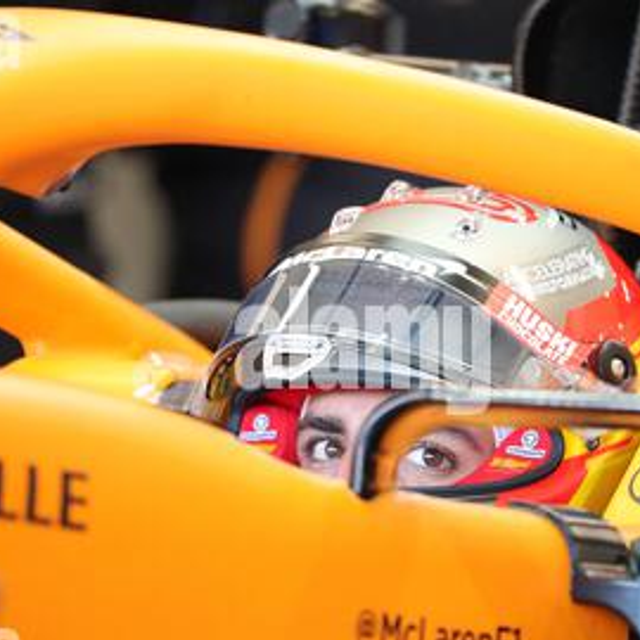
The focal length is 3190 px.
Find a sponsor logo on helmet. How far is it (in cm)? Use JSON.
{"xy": [378, 257], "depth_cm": 206.1}
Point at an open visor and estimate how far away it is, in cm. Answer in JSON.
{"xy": [397, 325], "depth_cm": 203.2}
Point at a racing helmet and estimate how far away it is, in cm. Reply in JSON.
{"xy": [446, 330], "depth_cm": 203.6}
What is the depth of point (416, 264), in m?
2.047
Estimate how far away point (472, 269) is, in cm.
206.2
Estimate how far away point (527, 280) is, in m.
2.090
